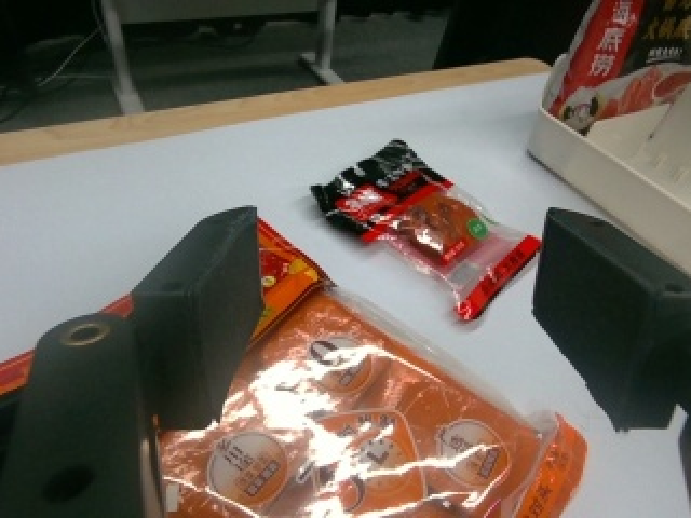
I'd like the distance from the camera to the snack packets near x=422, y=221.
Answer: about 34 centimetres
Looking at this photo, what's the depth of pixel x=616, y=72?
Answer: about 39 centimetres
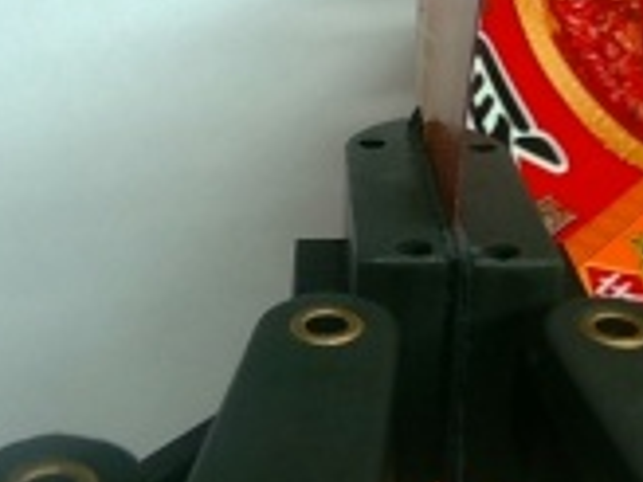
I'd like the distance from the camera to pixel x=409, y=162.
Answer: about 11 centimetres
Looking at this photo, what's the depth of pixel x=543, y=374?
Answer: about 8 centimetres
